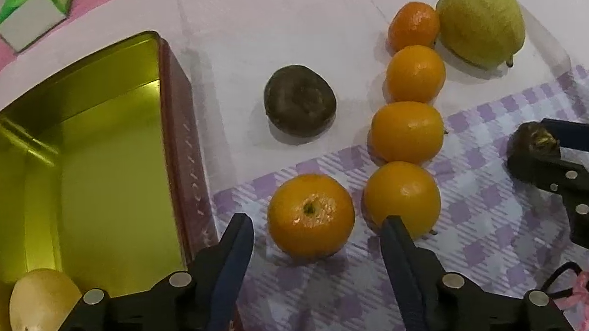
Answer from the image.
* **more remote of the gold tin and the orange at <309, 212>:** The gold tin.
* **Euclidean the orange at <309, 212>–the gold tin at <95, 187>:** 6.0 inches.
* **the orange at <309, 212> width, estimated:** 1.6 inches.
